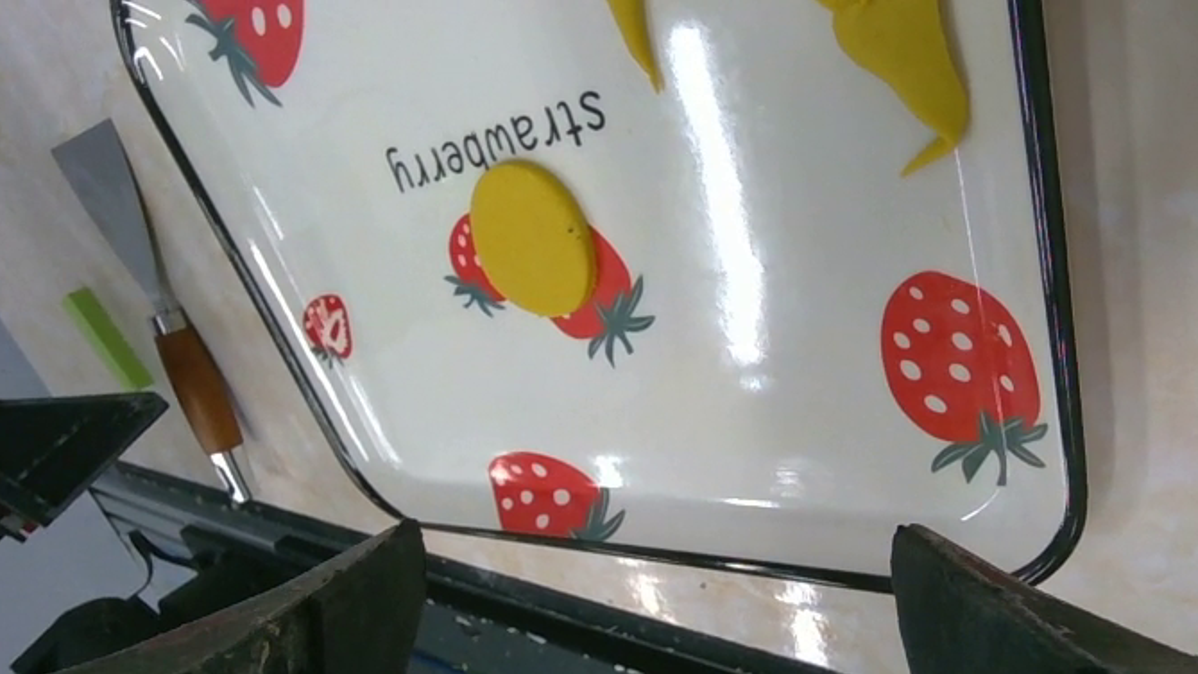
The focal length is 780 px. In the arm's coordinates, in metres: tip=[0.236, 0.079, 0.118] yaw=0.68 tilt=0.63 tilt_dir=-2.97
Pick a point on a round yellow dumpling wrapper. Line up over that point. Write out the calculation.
Round yellow dumpling wrapper: at (534, 239)
Spot straight below the gripper: (855, 338)
Error right in the picture ≈ -0.114 m
Error up in the picture ≈ 0.009 m
Picture right, in the arm's axes = (cos(yaw), sin(yaw)) = (cos(0.68), sin(0.68)) = (0.778, 0.629)
Picture up, in the arm's axes = (-sin(yaw), cos(yaw)) = (-0.629, 0.778)
Move = error right · picture right + error up · picture up = -0.114 · (0.778, 0.629) + 0.009 · (-0.629, 0.778) = (-0.094, -0.065) m
Target = tip + move = (0.236, 0.079) + (-0.094, -0.065) = (0.142, 0.014) m
Length of the move = √((-0.094)² + (-0.065)²) = 0.114 m
Lined up before moving (within 0.02 m)? 0.114 ≥ 0.02, so no
